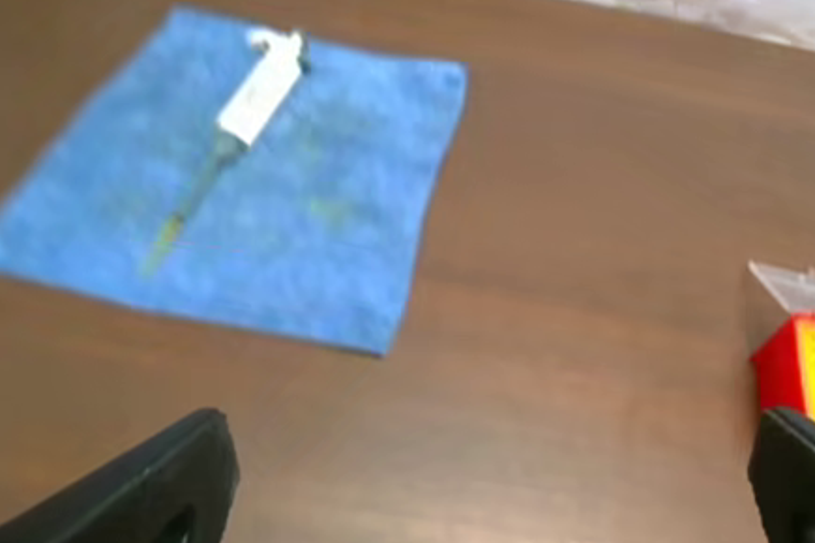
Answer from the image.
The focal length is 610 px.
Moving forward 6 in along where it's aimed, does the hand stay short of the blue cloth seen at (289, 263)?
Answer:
yep
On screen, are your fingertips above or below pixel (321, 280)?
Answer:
below
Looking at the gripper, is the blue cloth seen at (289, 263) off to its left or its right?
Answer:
left
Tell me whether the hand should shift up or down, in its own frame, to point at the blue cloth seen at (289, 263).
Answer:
down
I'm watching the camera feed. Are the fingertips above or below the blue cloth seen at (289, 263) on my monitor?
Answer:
below
